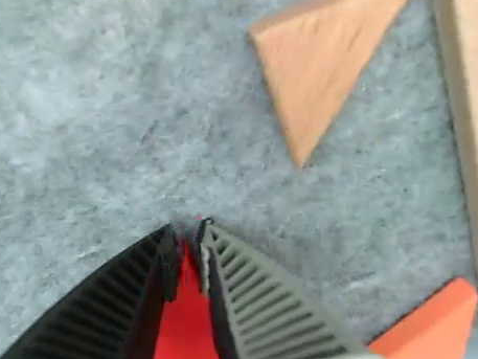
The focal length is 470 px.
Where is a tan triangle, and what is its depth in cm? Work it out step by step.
Position in the image: (317, 46)
Edge pixels: (279, 13), (363, 66)
Apparent span = sqrt((363 - 279)^2 + (66 - 13)^2) = 99 px
True span ≈ 2.0 cm
Distance = focal length * true span / apparent span = 470 * 2.0 / 99 = 9.5 cm
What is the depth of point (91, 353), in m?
0.09
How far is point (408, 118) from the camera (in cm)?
11.3
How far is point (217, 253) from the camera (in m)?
0.11
